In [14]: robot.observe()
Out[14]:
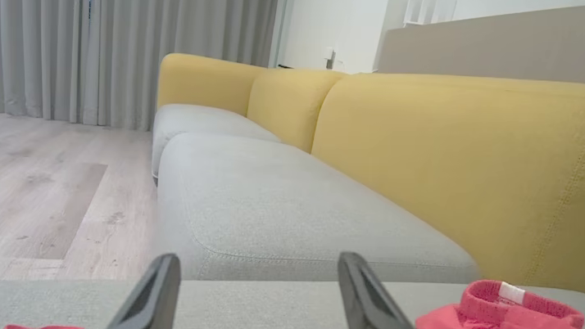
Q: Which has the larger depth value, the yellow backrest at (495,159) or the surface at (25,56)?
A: The surface at (25,56)
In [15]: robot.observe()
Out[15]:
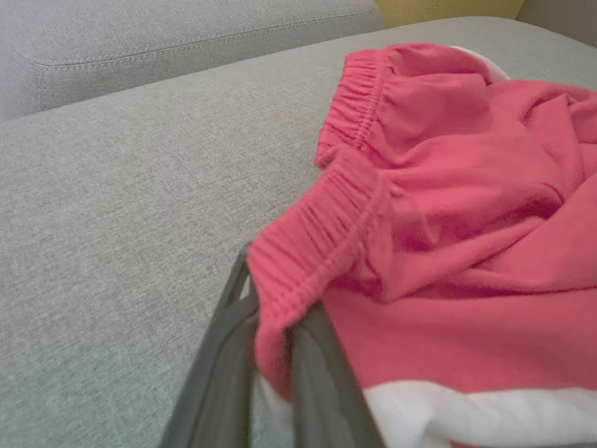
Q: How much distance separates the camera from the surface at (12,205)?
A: 17 centimetres
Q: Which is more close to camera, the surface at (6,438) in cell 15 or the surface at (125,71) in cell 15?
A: The surface at (6,438) in cell 15
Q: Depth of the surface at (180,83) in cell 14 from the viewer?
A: 271 centimetres
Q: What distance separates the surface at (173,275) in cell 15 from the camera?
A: 15 centimetres
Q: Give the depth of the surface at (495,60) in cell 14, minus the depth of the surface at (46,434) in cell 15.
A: 122 centimetres
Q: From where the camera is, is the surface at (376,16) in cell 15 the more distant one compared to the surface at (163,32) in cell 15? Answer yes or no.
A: Yes
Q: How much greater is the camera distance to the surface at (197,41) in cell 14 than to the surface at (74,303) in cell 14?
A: 317 centimetres
